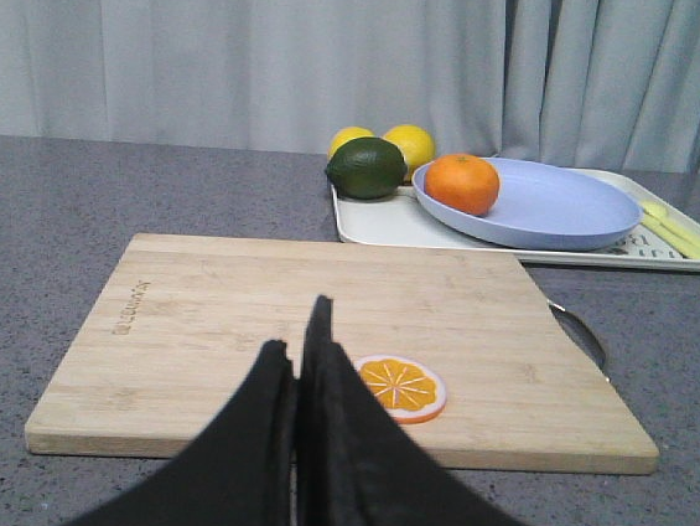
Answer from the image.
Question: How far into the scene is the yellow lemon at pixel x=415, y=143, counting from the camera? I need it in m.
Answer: Around 0.708 m

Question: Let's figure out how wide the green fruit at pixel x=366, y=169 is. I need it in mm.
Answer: Around 75 mm

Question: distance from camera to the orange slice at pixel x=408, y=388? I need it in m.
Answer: Around 0.349 m

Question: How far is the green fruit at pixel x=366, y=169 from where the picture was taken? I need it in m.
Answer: Around 0.640 m

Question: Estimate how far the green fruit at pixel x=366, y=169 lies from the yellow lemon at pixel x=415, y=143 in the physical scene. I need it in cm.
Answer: Around 10.1 cm

